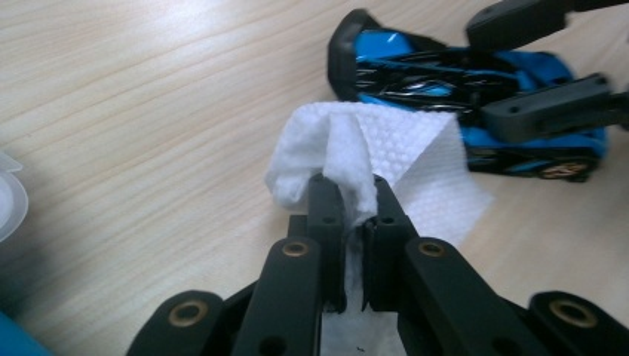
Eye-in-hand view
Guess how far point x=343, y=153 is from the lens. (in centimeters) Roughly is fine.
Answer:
8 centimeters, roughly.
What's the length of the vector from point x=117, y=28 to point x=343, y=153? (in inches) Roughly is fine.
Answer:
Roughly 6 inches.
